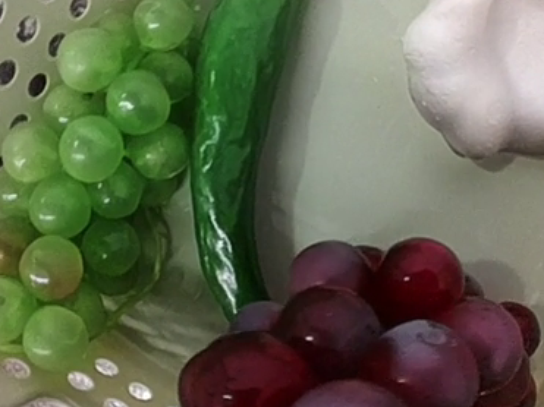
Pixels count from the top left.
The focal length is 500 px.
Work out how far the surface at (424,196) is from the camera's viewpoint. (in inches) -> 6.2 inches
Work out how far the surface at (317,158) is from the camera's viewpoint. (in inches) -> 6.5 inches
Work out how far the surface at (68,333) is from the camera's viewpoint. (in inches) -> 4.9 inches
Work out how far the surface at (293,404) is from the camera's viewpoint. (in inches) -> 2.9 inches
Work out how far the surface at (499,322) is from the camera's viewpoint. (in inches) -> 3.7 inches
Work out how far the surface at (486,280) is from the camera's viewpoint. (in inches) -> 5.9 inches
Can you tell how far the surface at (264,32) is from the camera, in inches? -> 5.7 inches
how far the surface at (293,404) from the surface at (499,322)
(in inches) -> 1.9 inches
